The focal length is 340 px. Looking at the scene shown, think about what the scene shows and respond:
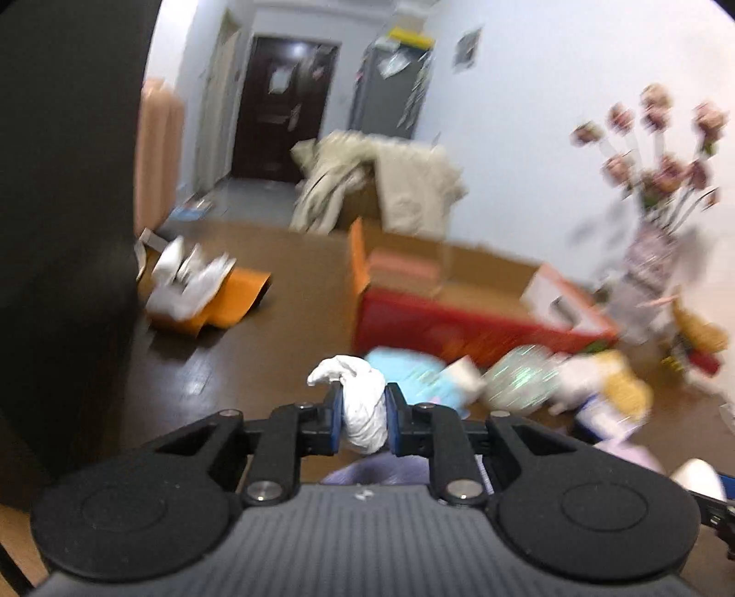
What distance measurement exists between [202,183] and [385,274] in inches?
152.49

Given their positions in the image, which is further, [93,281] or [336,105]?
[336,105]

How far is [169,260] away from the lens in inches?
14.30

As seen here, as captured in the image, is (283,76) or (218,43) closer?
(218,43)

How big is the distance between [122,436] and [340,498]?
21.6cm

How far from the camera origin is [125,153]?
20.6 cm

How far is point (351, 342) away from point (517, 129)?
4.971 feet

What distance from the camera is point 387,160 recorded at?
1.086 m

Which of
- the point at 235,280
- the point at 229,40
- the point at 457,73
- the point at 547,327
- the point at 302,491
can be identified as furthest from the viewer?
the point at 229,40

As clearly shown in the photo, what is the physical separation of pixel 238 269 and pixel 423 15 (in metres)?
3.825

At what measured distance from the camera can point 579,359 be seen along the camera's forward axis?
1.049 ft

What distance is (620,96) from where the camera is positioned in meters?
0.727

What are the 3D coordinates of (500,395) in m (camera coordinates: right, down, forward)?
(0.115, 0.076, 0.272)

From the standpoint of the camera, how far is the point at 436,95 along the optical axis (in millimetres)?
2327

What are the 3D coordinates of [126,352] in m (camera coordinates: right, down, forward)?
(-0.209, 0.041, 0.244)

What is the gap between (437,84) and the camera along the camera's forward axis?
2.307 meters

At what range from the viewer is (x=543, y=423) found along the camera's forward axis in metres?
0.291

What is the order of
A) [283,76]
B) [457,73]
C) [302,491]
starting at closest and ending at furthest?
[302,491] → [457,73] → [283,76]

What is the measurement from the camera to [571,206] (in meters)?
1.024

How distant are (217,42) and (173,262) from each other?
144.75 inches

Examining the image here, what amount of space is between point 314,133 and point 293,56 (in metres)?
1.178

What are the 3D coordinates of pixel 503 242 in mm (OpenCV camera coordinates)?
(620, -289, 1450)

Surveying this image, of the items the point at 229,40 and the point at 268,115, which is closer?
the point at 229,40
